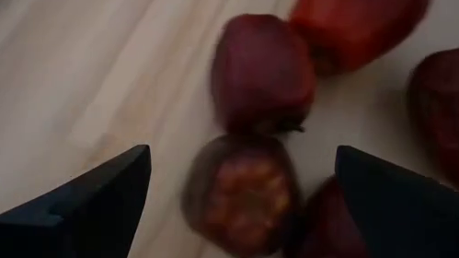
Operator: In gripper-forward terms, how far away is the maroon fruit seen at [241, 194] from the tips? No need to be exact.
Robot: To be level with the maroon fruit seen at [241, 194], the gripper must still advance 12 mm.
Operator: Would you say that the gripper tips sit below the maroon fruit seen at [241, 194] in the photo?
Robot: No.
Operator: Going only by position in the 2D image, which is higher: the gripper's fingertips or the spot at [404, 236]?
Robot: The gripper's fingertips are higher in the 2D image.
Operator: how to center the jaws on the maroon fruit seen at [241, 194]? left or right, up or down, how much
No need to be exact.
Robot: For a straight-on approach to the maroon fruit seen at [241, 194], shift the end effector 1 mm left and 23 mm down.
